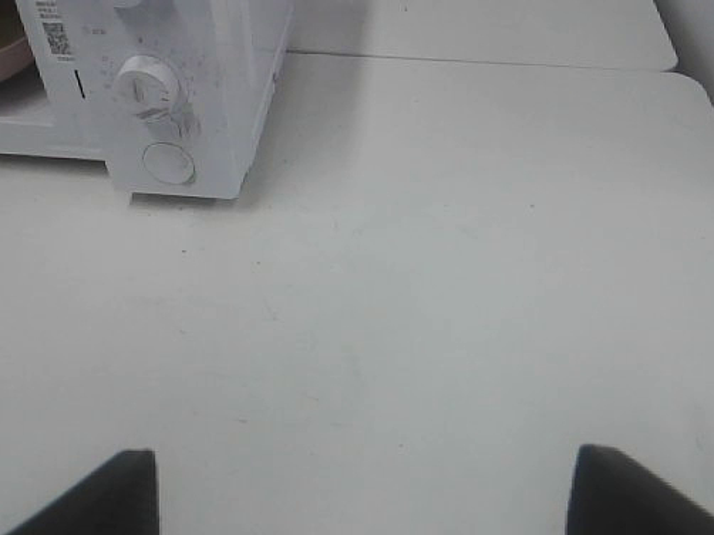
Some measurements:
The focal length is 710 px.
the round button seen at (169, 164)_width = 36 mm.
the round button seen at (169, 164) depth = 507 mm.
